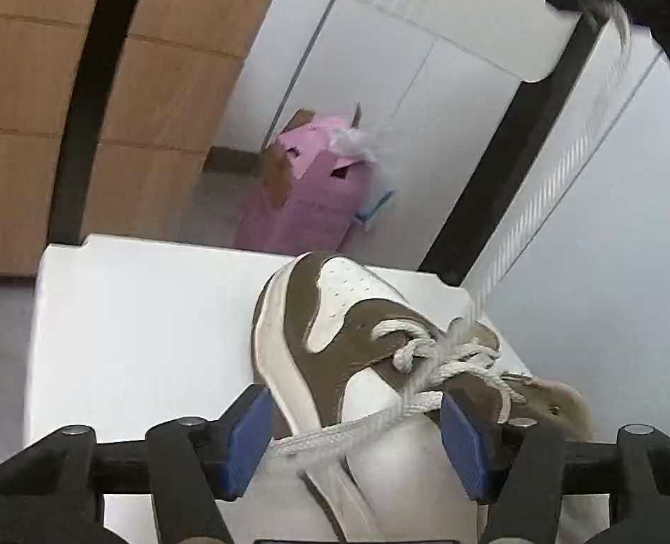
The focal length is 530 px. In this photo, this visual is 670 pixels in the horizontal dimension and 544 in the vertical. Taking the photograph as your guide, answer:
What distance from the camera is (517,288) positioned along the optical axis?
2.211 ft

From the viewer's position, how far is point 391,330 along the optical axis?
0.222 meters

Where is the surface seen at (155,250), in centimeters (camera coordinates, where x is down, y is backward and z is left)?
(-1.4, -32.1, 11.4)

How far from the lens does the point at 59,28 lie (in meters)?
0.484

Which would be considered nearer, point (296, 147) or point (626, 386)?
point (626, 386)

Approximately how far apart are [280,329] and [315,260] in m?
0.047

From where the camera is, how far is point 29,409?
7.82 inches

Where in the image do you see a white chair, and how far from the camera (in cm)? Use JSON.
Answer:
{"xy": [137, 309], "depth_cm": 27.6}

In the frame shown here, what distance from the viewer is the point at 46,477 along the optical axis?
0.263 feet

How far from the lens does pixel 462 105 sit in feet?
2.491

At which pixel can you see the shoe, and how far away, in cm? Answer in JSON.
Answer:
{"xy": [349, 336], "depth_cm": 23.1}

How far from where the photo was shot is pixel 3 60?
0.474m

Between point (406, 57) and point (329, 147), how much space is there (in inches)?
8.54

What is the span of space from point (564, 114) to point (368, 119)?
0.409 meters

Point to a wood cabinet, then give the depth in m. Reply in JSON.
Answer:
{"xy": [9, 82], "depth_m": 0.495}

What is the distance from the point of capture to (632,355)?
0.533 metres

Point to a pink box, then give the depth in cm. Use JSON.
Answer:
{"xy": [306, 181], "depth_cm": 84.8}

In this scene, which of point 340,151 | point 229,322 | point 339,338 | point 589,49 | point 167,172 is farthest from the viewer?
point 340,151

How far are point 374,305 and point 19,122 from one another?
0.530m

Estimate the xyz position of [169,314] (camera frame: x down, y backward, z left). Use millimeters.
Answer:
(23, -284, 92)

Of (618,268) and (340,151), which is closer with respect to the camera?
(618,268)
